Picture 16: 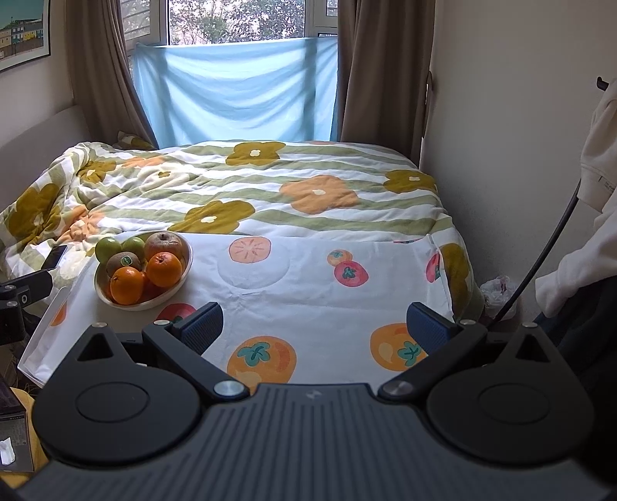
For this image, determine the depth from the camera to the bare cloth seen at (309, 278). 48.6 centimetres.
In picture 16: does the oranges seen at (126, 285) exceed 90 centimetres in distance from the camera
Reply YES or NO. NO.
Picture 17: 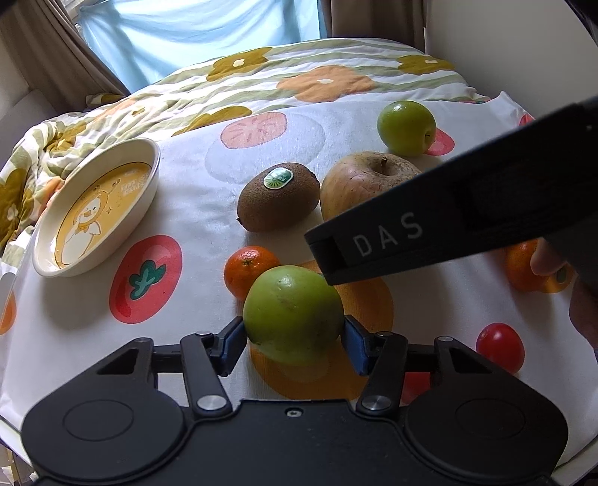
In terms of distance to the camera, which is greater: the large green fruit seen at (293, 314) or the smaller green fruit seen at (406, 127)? The smaller green fruit.
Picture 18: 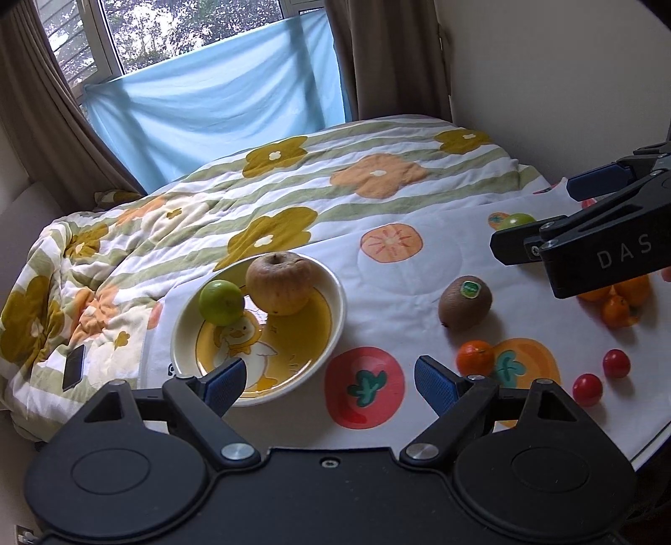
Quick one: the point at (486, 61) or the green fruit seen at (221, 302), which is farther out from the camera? The point at (486, 61).
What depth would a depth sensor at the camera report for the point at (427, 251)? 38.4 centimetres.
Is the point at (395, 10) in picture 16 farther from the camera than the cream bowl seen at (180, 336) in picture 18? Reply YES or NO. YES.
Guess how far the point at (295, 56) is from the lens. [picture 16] 141.7 centimetres.
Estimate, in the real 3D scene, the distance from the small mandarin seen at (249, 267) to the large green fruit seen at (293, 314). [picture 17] 5.6 centimetres.
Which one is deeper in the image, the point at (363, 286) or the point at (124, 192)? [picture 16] The point at (124, 192).
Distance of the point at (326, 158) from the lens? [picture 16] 127.7 centimetres.
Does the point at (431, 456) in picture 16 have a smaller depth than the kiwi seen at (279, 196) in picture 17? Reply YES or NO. YES.
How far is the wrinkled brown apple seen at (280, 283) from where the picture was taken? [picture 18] 30.3 centimetres.
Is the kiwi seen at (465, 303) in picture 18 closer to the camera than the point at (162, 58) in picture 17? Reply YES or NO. YES.
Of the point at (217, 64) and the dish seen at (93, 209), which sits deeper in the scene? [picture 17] The point at (217, 64).
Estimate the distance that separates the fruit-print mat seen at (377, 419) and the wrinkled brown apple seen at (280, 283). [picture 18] 15.7 centimetres.
